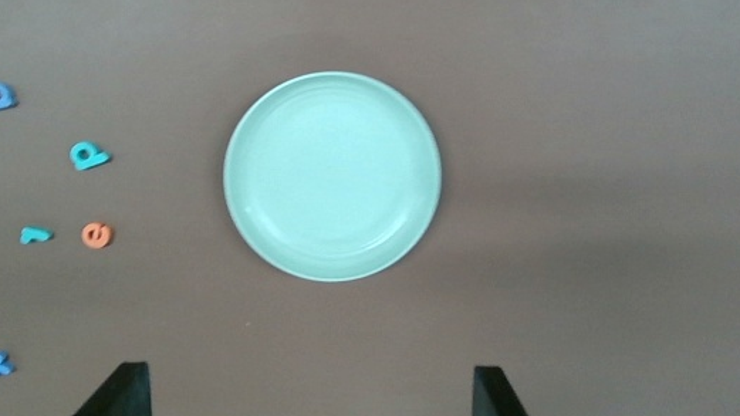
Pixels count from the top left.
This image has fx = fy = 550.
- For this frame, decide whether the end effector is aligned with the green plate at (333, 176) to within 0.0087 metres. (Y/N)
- N
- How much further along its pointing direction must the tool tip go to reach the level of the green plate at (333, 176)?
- Something like 37 centimetres.
